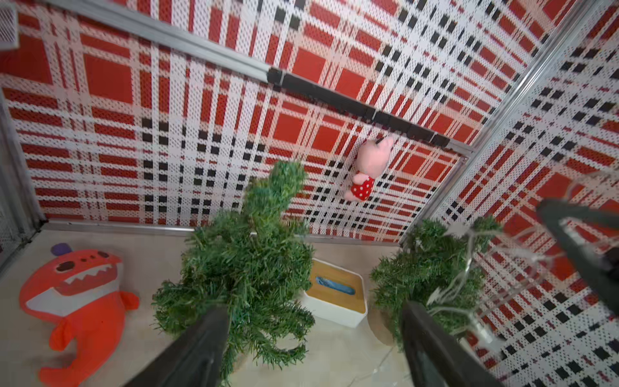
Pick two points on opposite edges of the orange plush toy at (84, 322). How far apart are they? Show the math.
True size ≈ 19.8 cm
Opposite edges: (66, 252), (97, 370)
Apparent size = sqrt((97 - 66)^2 + (370 - 252)^2) = 122 px
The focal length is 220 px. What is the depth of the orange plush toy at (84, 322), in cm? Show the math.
Distance = focal length * true size / apparent size = 220 * 19.8 / 122 = 35.7 cm
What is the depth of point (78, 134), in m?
0.448
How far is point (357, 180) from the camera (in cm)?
61.4
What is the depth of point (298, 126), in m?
0.579
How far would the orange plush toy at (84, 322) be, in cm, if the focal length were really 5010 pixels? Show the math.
Distance = focal length * true size / apparent size = 5010 * 19.8 / 122 = 813.1 cm
